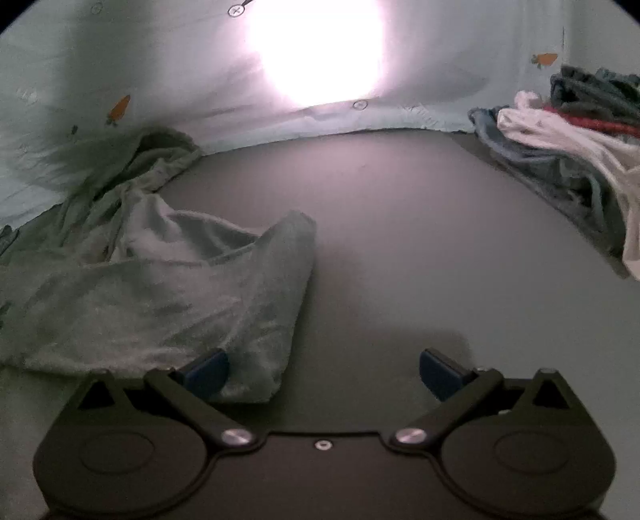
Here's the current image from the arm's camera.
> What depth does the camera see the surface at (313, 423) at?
134 mm
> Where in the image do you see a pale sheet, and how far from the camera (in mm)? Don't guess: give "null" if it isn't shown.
(168, 60), 338 mm
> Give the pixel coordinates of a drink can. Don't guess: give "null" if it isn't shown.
null
